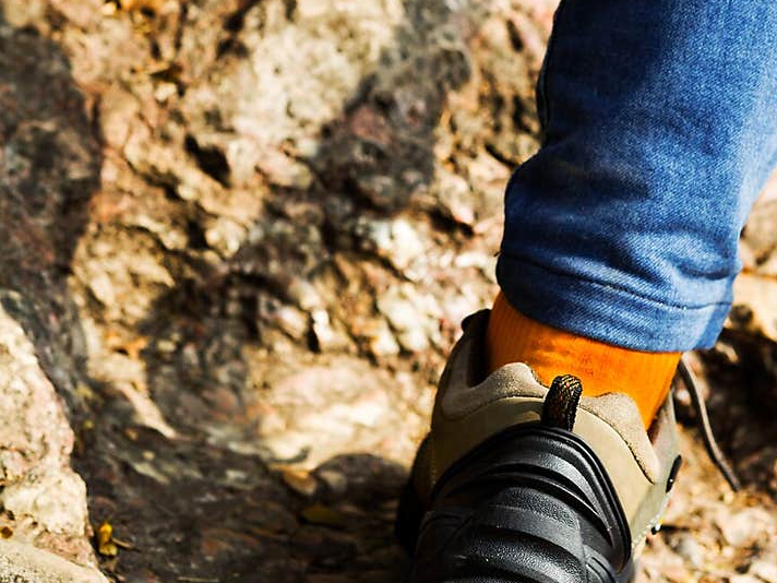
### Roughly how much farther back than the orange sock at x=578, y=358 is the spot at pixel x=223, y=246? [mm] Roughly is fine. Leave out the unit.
297

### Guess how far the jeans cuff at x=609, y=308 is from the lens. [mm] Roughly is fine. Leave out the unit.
805

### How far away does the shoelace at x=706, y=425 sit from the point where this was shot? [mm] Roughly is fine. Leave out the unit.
985

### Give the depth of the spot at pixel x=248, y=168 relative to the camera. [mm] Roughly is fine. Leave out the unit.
1144

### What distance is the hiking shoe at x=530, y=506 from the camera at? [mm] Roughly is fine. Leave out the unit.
797

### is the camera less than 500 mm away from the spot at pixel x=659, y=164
No

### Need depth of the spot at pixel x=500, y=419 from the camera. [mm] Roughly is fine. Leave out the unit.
832

